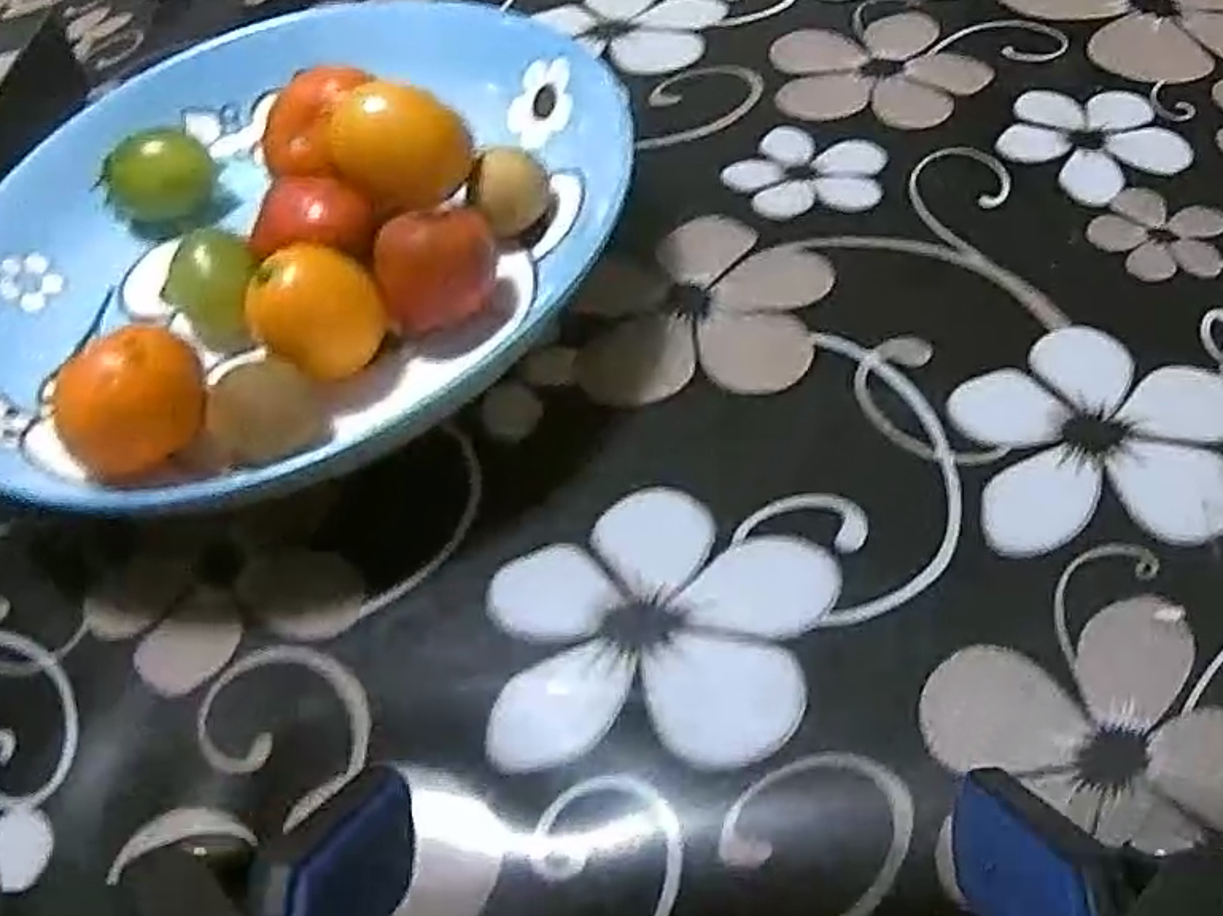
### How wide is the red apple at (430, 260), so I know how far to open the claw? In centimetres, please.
2.9

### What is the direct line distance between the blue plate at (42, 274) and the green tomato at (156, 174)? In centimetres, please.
4.7

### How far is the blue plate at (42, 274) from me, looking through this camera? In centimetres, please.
31.7

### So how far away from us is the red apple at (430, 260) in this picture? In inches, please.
10.7

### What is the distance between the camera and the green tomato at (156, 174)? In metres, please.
0.318

